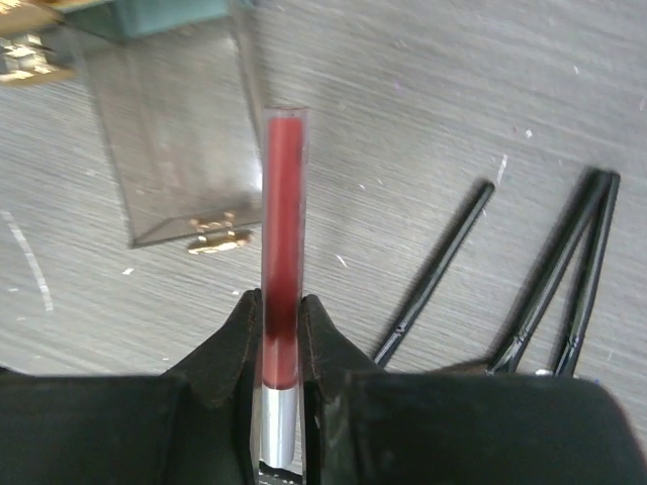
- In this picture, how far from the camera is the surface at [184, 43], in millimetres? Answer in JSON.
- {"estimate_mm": 262}
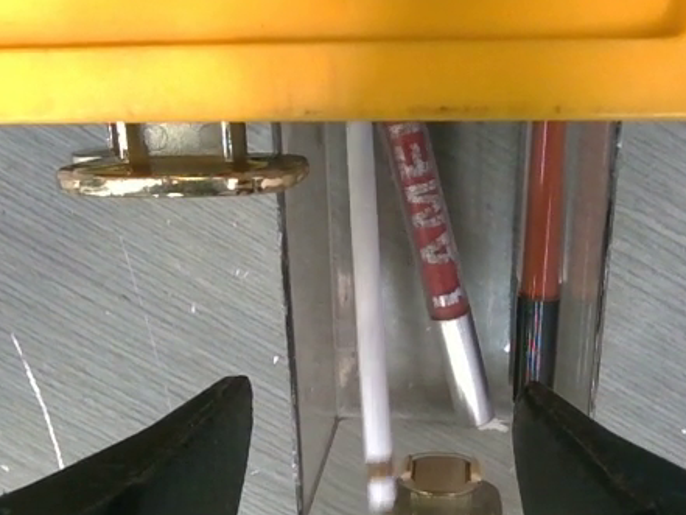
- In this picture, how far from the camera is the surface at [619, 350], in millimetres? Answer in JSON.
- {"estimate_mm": 224}
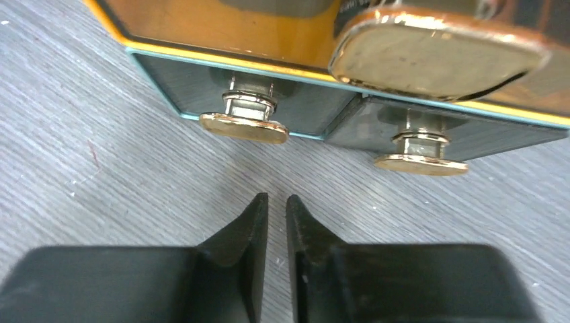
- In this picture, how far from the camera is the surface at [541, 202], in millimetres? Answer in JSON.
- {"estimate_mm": 179}
